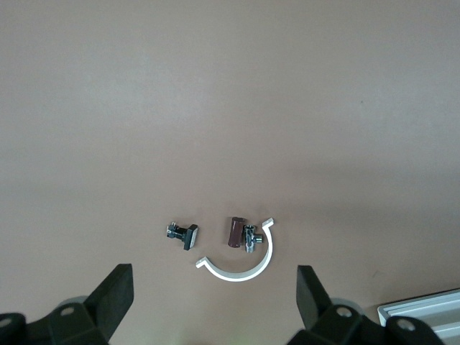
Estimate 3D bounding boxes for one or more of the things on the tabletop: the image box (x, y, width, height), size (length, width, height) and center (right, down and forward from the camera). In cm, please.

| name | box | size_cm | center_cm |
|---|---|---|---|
| brown cylinder | [228, 217, 18, 31] | [6.4, 2.7, 2.6] | [1.4, 12.8, 60.7] |
| black metal connector | [244, 225, 19, 28] | [5.8, 3.6, 1.8] | [5.1, 14.5, 61.2] |

